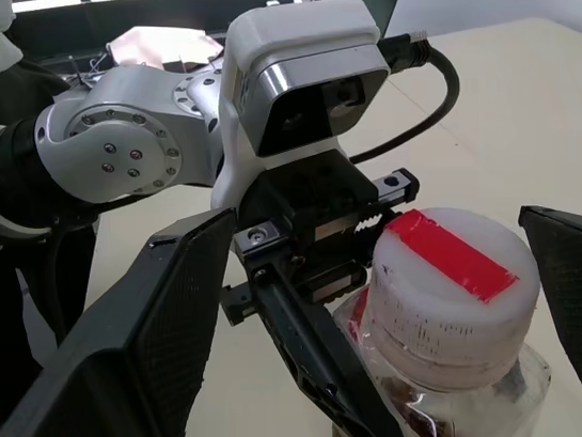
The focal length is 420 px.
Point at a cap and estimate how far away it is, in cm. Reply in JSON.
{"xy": [454, 286], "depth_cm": 9.0}
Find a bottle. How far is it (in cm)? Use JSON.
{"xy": [438, 327], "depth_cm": 8.6}
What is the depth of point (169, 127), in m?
0.21
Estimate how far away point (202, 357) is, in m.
0.08
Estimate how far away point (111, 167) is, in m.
0.22
